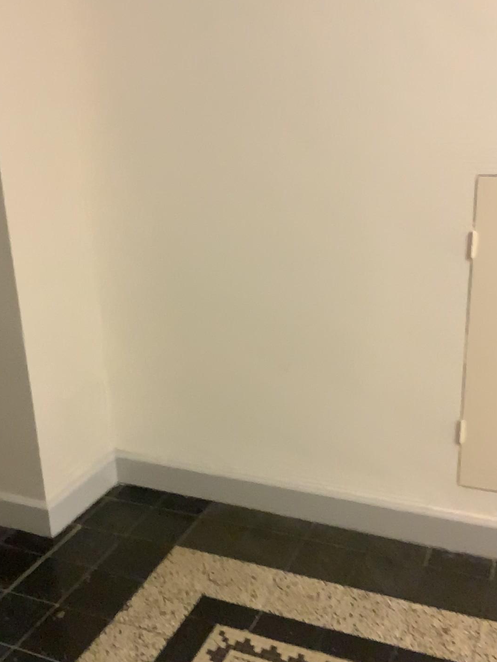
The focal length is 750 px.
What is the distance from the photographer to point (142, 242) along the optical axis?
2708mm

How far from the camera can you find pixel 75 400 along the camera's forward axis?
2.70 m

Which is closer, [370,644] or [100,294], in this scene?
[370,644]

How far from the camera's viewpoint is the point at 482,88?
2101 mm

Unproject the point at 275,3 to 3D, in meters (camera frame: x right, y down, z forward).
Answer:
(0.08, -0.98, 2.28)

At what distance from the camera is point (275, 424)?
2.69 metres

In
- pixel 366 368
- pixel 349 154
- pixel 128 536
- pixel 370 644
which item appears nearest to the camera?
pixel 370 644

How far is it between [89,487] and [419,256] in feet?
4.87

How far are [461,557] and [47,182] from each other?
184cm

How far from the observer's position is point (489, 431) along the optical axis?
92.9 inches

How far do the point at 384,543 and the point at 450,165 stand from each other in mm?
1268

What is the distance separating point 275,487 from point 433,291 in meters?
0.95

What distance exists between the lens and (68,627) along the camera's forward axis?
7.25ft

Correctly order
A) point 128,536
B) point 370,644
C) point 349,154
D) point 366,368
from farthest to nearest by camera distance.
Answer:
1. point 128,536
2. point 366,368
3. point 349,154
4. point 370,644

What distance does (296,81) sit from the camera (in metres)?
2.31

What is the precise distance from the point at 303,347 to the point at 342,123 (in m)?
0.74

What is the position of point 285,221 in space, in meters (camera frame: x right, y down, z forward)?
(0.12, -0.36, 2.46)

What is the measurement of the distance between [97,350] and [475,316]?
53.1 inches

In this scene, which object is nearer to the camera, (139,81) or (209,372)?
(139,81)

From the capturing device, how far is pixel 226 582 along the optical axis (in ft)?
7.91

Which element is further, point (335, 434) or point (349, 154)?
point (335, 434)

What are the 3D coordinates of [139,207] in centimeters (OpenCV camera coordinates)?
(-39, -44, 267)

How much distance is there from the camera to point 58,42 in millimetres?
2486
